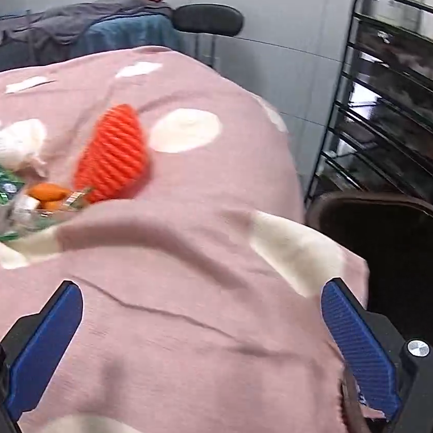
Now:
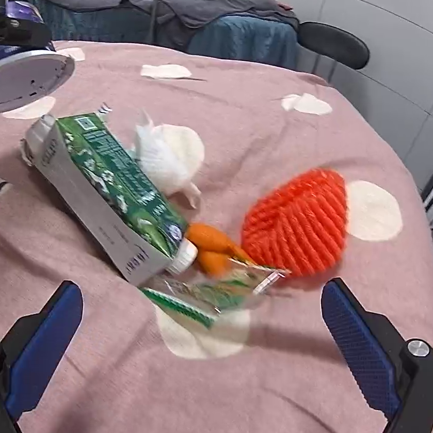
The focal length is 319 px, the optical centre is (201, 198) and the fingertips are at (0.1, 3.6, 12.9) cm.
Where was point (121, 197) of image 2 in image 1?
out of view
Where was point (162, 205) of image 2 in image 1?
[1, 172]
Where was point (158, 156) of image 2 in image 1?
[1, 142]
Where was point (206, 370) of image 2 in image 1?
[24, 272]
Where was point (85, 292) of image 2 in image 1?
out of view
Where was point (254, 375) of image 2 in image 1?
[58, 268]
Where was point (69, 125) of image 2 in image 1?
out of view
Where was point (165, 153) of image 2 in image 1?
[7, 139]
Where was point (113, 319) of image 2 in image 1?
out of view
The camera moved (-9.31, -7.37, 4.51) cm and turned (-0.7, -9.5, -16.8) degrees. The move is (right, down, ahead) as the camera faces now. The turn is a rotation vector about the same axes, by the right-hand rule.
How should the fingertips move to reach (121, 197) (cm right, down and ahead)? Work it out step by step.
In image 1: out of view, so can't triangulate
Depth by eye ≈ 19.5 cm
Right of the camera = (x − centre x) × depth ÷ focal length = (121 − 201) × 19.5 ÷ 319 = -4.9 cm
Down from the camera = (y − centre y) × depth ÷ focal length = (197 − 198) × 19.5 ÷ 319 = -0.1 cm
Offset = (right, down, depth) − fingertips = (-4.9, -0.1, 19.5) − (0.1, 3.6, 12.9) = (-5.0, -3.7, 6.6) cm
Between the fingers? no
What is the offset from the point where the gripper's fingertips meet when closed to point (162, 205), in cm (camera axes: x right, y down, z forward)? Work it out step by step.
In image 1: (1, 172)
Lens distortion: too large to triangulate
Depth by eye ≈ 21.8 cm
Right of the camera = (x − centre x) × depth ÷ focal length = (162 − 201) × 21.8 ÷ 319 = -2.7 cm
Down from the camera = (y − centre y) × depth ÷ focal length = (205 − 198) × 21.8 ÷ 319 = 0.5 cm
Offset = (right, down, depth) − fingertips = (-2.7, 0.5, 21.8) − (0.1, 3.6, 12.9) = (-2.8, -3.1, 8.9) cm
Between the fingers? no
